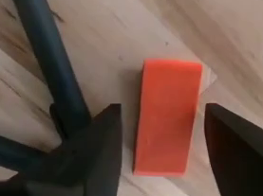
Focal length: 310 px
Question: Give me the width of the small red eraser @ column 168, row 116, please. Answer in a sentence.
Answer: The span of the small red eraser @ column 168, row 116 from edge to edge is 0.020 m.

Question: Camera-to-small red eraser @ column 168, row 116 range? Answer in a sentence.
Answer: The camera sees the small red eraser @ column 168, row 116 at a depth of 0.109 m.

